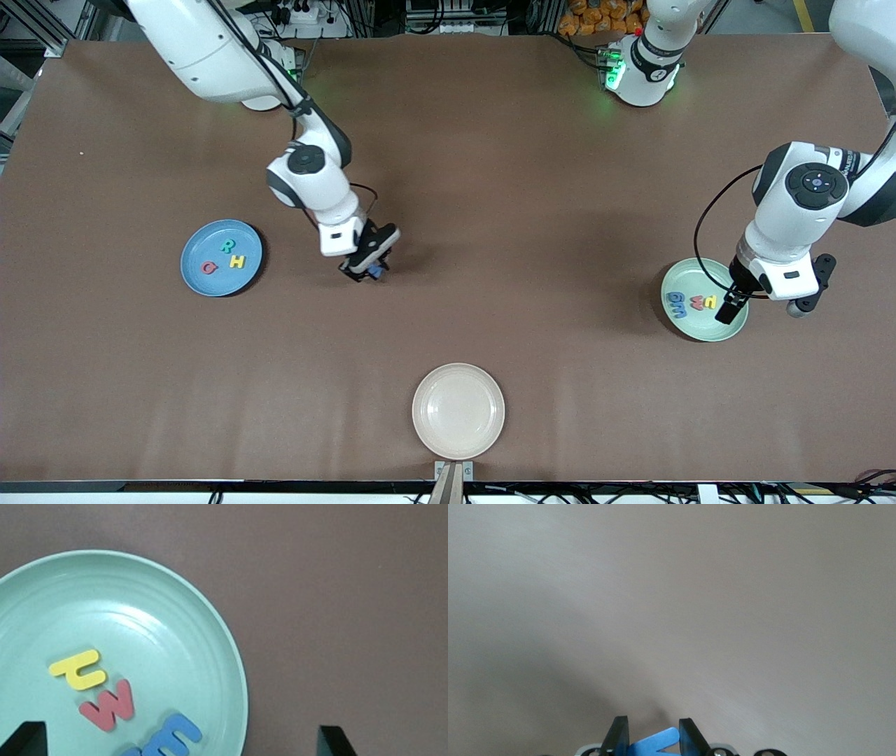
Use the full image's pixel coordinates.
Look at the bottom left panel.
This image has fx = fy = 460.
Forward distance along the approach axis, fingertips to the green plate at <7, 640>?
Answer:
Roughly 14.2 cm.
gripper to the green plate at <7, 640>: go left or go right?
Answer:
Left.
